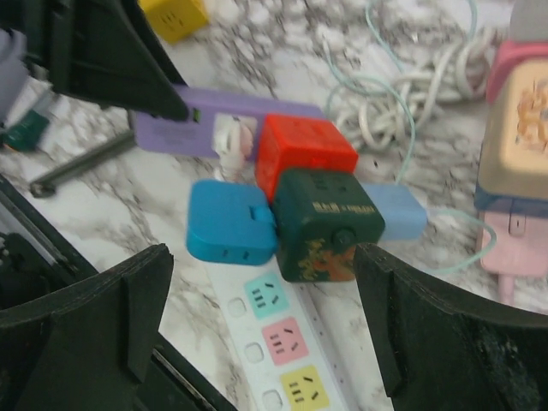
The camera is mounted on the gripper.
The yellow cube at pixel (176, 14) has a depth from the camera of 37.5 cm.
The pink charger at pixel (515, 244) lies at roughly 24.9 cm from the camera.
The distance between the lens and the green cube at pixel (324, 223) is 18.5 cm.
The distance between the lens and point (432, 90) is 27.2 cm.
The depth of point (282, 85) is 36.0 cm.
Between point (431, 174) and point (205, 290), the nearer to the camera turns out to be point (431, 174).
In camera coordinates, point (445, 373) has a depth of 7.2 cm.
